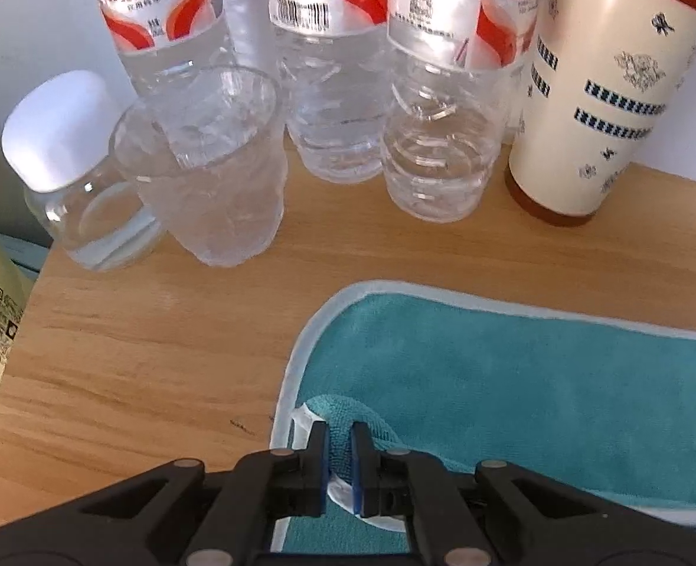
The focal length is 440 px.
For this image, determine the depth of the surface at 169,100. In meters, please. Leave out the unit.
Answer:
0.199
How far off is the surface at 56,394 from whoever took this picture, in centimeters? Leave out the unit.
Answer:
20.3
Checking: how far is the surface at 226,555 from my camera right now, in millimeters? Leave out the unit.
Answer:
57
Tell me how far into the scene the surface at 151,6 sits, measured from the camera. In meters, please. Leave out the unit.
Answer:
0.164
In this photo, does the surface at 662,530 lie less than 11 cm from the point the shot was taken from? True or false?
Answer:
true
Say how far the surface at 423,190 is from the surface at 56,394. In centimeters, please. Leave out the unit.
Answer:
23.5
